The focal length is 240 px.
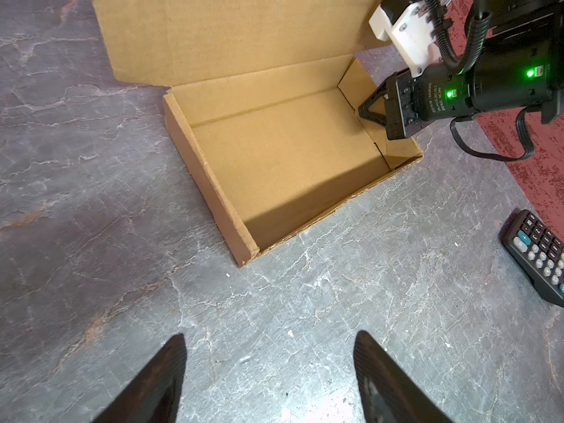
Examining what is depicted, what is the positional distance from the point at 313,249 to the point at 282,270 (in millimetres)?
45

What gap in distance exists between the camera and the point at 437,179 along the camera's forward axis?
41.1cm

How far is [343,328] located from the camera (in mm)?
256

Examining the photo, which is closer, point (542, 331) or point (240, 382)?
point (240, 382)

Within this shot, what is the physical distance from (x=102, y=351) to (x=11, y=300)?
73 millimetres

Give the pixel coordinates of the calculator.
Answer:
[556, 270]

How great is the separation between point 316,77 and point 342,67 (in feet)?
0.163

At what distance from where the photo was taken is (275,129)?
307mm

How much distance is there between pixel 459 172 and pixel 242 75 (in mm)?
415

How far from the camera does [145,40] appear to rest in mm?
166

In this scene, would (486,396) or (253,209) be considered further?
(486,396)

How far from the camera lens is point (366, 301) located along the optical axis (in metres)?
0.278

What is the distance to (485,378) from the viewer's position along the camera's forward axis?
306 millimetres

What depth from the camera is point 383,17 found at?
0.272m

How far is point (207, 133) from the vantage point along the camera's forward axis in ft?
0.880

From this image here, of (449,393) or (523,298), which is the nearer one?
(449,393)

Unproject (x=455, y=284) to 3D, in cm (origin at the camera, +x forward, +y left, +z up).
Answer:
(34.2, -23.8, -9.4)

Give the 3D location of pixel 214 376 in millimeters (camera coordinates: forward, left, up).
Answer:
(197, 57, -129)
